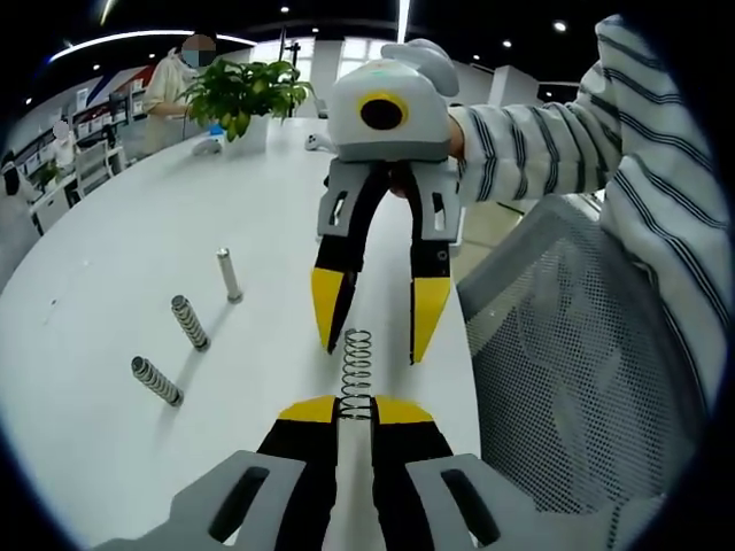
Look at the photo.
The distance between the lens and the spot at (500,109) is 172 millimetres.
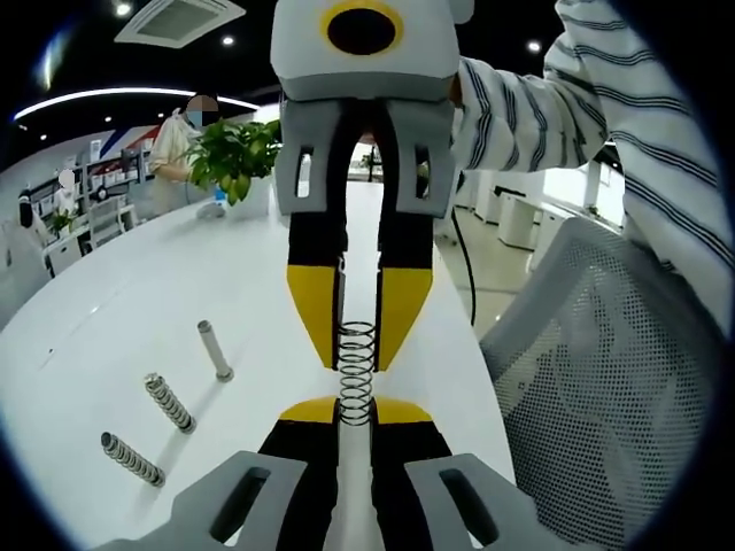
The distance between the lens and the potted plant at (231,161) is 529 millimetres.
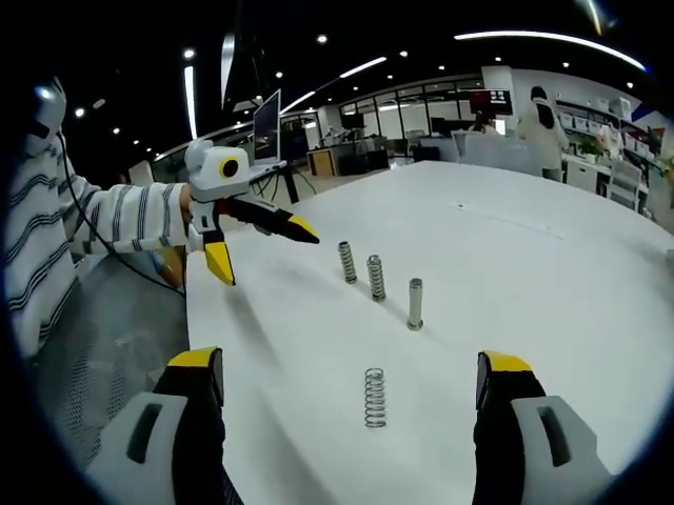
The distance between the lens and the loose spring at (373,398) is 161 millimetres.
